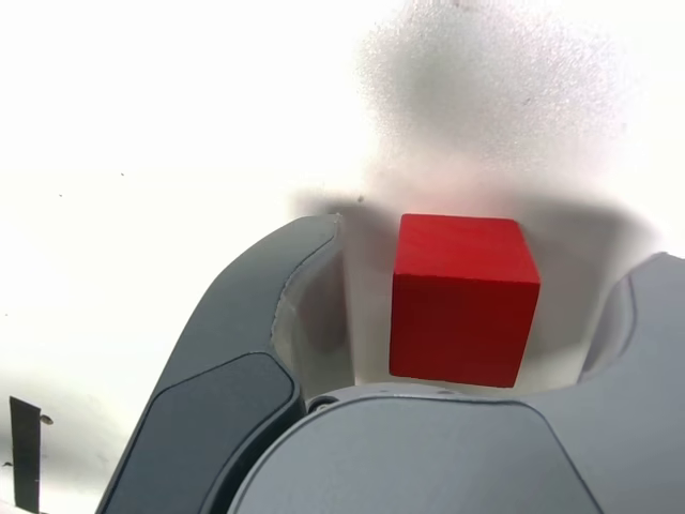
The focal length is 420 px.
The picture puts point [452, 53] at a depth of 12 centimeters.
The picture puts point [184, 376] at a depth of 7 centimeters.
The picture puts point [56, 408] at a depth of 25 centimeters.
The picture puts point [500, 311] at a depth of 11 centimeters.
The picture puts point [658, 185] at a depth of 13 centimeters.
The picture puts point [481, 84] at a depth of 12 centimeters.
